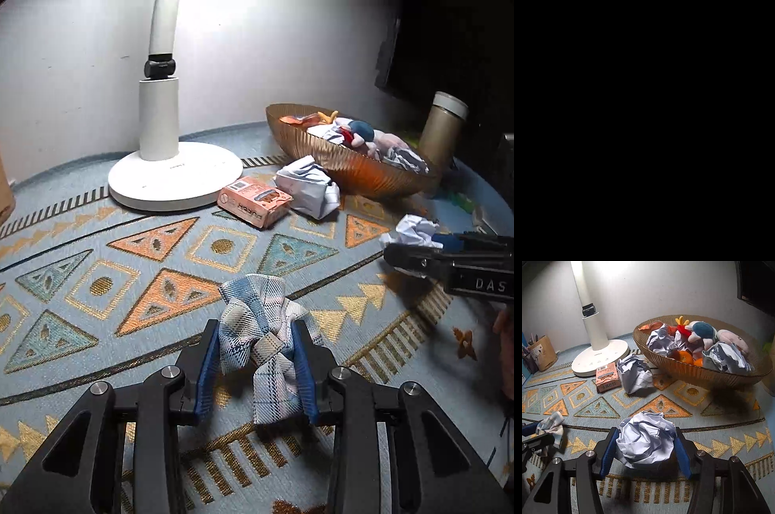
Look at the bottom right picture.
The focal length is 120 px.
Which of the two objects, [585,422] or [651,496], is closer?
[651,496]

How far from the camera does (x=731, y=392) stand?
0.569ft

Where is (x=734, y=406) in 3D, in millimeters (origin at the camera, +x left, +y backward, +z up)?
(-137, -154, -26)

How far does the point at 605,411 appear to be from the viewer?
0.570ft

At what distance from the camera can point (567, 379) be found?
0.838ft

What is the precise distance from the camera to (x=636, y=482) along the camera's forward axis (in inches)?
3.94

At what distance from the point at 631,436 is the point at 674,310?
339mm

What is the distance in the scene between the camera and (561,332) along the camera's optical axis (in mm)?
325

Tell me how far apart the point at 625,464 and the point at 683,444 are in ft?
0.173

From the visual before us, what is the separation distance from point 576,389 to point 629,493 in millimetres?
214

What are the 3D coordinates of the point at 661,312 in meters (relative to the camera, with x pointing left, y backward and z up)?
(-0.038, -0.296, 0.216)

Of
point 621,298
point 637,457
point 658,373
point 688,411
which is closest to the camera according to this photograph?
point 637,457

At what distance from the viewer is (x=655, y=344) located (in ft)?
0.545

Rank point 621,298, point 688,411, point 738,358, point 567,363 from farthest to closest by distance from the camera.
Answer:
point 567,363 → point 621,298 → point 688,411 → point 738,358

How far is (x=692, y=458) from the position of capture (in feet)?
0.221

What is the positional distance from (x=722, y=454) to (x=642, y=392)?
0.486 ft

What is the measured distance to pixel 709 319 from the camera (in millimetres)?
266

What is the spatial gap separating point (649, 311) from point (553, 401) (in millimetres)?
337

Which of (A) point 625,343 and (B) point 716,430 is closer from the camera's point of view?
(B) point 716,430

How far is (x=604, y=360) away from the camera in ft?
0.828

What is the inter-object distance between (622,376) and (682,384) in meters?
0.099

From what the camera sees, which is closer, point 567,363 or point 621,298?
point 621,298

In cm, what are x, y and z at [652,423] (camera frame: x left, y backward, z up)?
(-0.3, -9.2, -2.8)
